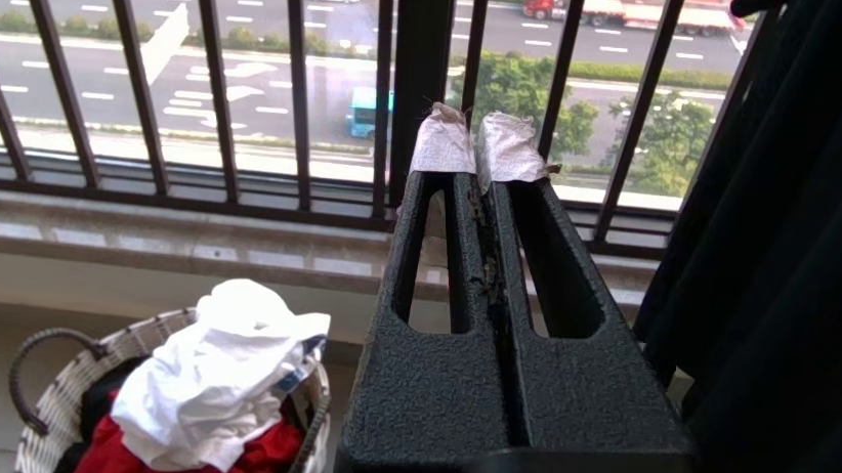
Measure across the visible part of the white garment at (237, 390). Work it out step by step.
Physical span ≈ 16.2 cm
Edges: (176, 333), (273, 424)
Apparent span = √((273 − 176)² + (424 − 333)²) = 133 px
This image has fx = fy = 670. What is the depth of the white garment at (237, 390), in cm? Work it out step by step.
Depth = focal length × physical span ÷ apparent span = 670 × 16.2 ÷ 133 = 81.6 cm
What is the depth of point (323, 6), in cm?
96.2
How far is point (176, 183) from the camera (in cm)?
120.6
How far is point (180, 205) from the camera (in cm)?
119.3
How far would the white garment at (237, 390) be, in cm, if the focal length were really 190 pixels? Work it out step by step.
Depth = focal length × physical span ÷ apparent span = 190 × 16.2 ÷ 133 = 23.1 cm
